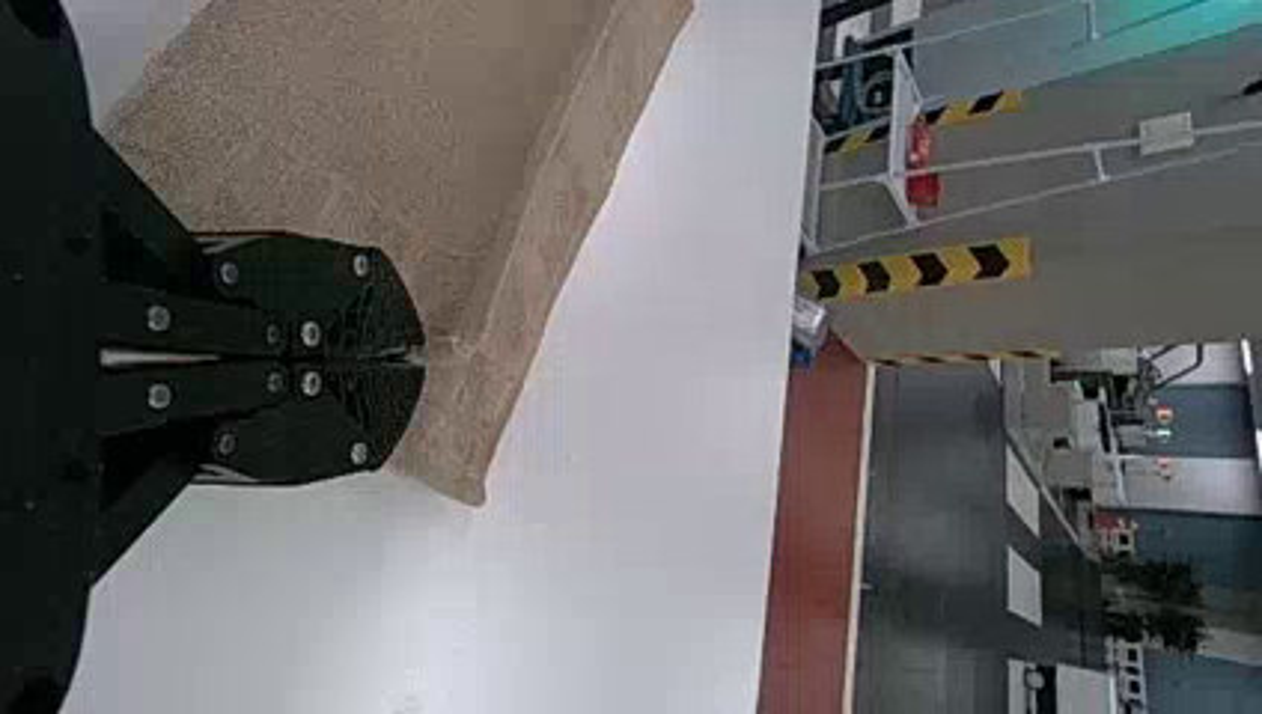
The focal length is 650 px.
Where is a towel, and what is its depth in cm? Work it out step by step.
Position in the image: (388, 165)
Edges: (146, 66), (575, 250)
Size in the image = √((575 − 146)² + (250 − 66)²) = 467 px
Physical size ≈ 19.8 cm
Distance = focal length × physical size ÷ size in the image = 650 × 19.8 ÷ 467 = 27.6 cm
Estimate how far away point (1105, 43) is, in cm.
212.0
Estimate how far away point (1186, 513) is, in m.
11.300
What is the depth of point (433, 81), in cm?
30.4
